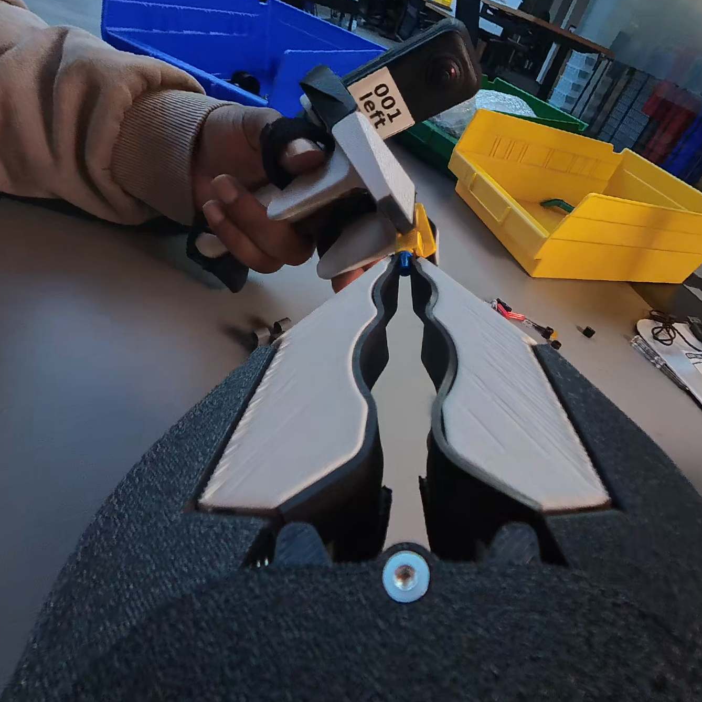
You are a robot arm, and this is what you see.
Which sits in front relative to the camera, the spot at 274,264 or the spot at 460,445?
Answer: the spot at 460,445
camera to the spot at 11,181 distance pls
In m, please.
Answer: 0.285 m
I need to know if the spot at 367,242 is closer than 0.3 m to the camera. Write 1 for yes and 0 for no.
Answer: 1
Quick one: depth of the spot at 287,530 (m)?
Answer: 0.065 m
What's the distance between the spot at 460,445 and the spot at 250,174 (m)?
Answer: 0.215 m
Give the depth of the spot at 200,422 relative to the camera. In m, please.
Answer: 0.083 m
